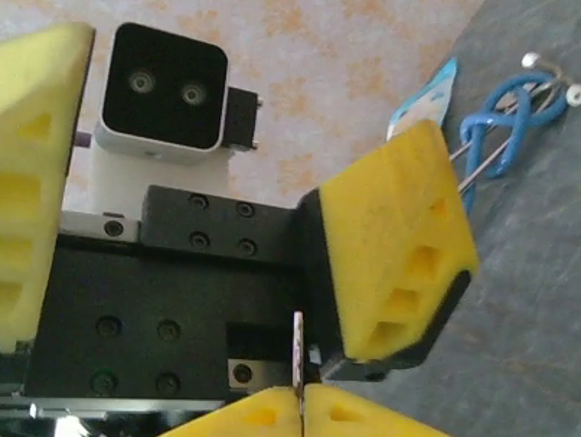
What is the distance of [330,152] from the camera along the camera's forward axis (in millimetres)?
685

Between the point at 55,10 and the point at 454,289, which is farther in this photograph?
the point at 55,10

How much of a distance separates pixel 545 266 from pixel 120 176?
258 millimetres

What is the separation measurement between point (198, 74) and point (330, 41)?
1.558ft

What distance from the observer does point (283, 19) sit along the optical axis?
62.5 centimetres

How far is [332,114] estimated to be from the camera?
67.1cm

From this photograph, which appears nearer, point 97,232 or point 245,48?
point 97,232

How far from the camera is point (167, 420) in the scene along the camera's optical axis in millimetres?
160

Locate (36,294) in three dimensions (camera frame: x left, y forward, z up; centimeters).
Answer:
(5.1, 11.5, -1.5)

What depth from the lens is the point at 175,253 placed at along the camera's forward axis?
167 millimetres

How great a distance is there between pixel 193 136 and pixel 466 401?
24.0 cm

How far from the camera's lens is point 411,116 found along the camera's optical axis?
21.81 inches

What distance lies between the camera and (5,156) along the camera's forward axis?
0.322ft

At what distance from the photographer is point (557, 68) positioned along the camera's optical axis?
403mm

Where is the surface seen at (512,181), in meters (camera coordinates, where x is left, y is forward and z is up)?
(-0.160, 0.399, 0.027)

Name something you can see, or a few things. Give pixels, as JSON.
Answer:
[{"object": "thin silvery key", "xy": [300, 368]}]

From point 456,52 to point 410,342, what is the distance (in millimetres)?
496

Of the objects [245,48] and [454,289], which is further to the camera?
[245,48]
